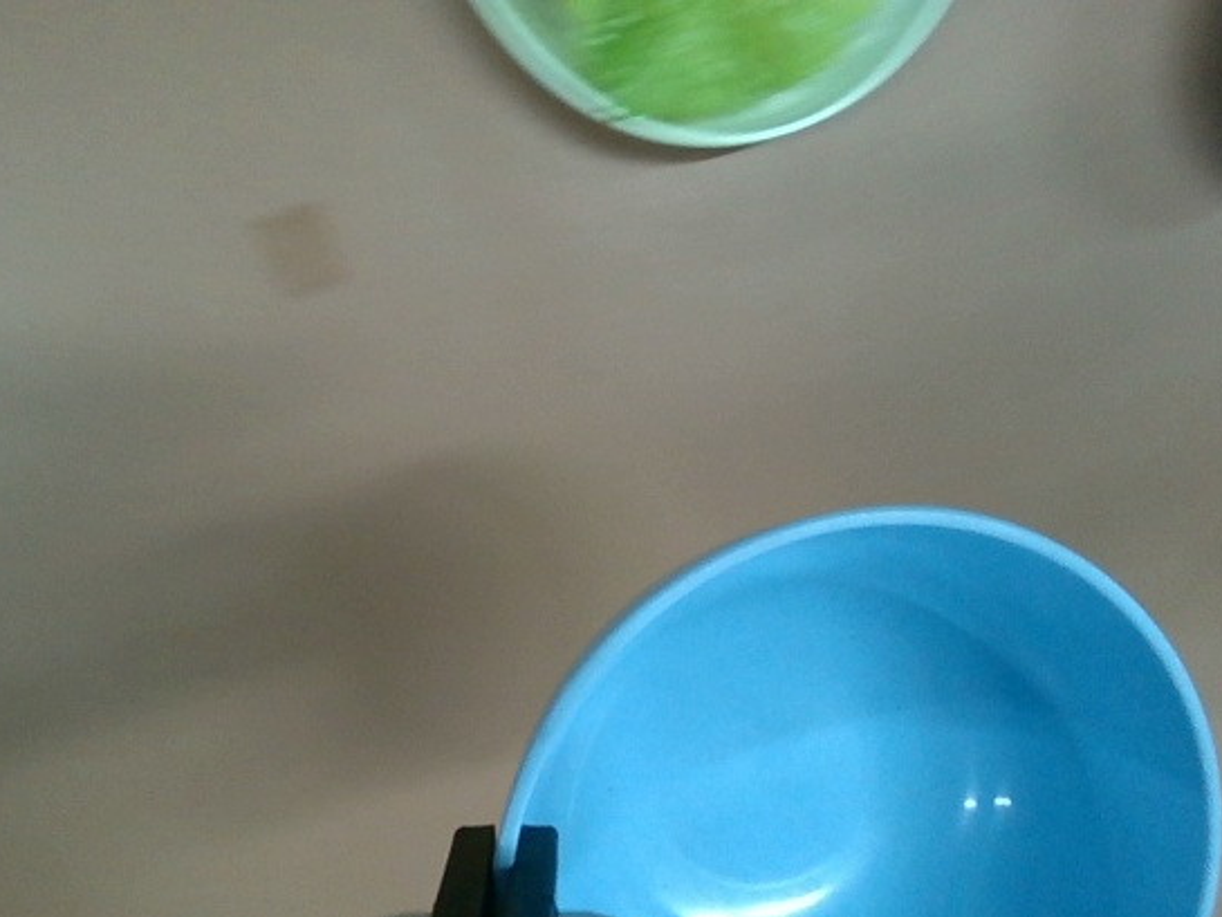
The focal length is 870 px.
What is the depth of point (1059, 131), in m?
0.363
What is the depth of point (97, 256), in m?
0.305
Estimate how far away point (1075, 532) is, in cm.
43.3
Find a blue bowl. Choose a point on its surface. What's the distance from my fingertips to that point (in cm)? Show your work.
Where the fingertips would meet: pixel (506, 876), depth ≈ 16.4 cm
Blue bowl: pixel (891, 752), depth ≈ 18.7 cm
Forward = object depth − fingertip depth = 18.7 − 16.4 = 2.3 cm
Right of the fingertips ≈ 8.2 cm
Down from the fingertips ≈ -1.8 cm
Distance = √(forward² + right² + down²) = √(2.3² + 8.2² + (-1.8)²) = 8.7 cm
